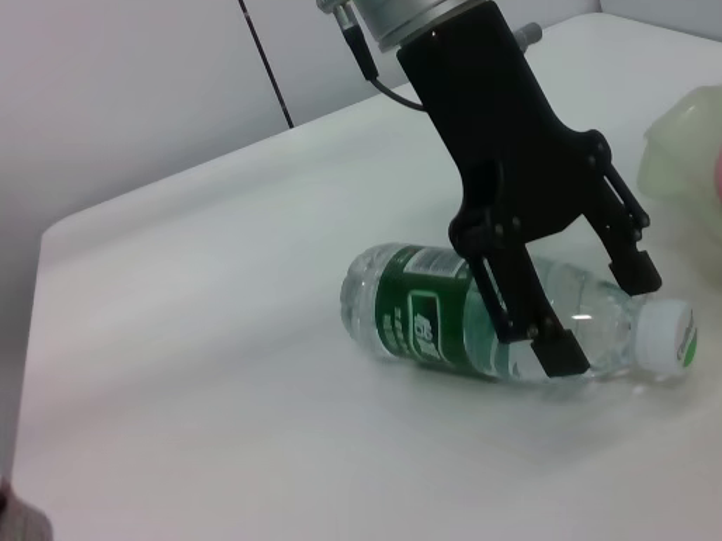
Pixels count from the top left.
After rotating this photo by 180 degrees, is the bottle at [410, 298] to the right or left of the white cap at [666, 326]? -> Right
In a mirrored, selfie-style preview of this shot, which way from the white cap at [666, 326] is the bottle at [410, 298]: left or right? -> Right
